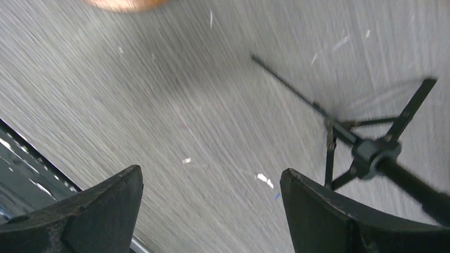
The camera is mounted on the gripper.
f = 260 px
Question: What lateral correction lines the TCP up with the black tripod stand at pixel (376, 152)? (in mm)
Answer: right 123

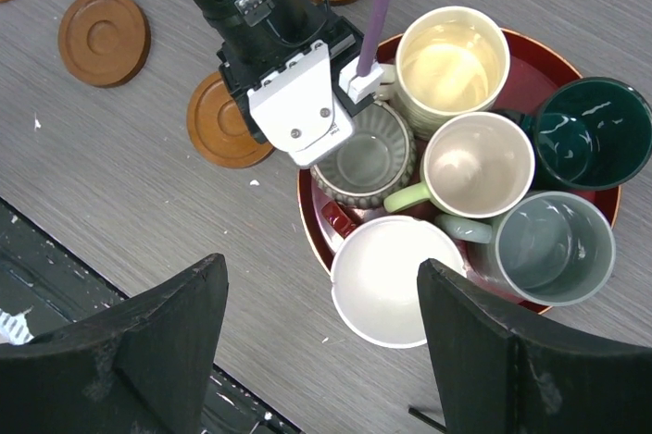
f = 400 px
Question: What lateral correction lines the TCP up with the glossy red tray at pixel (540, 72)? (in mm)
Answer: right 213

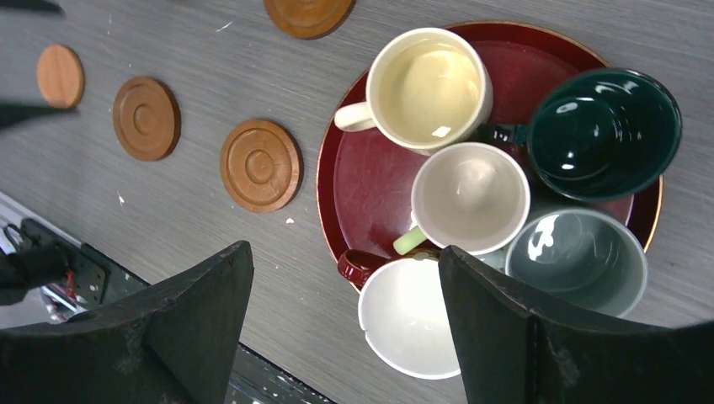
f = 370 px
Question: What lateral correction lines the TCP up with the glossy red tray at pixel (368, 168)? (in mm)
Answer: right 21

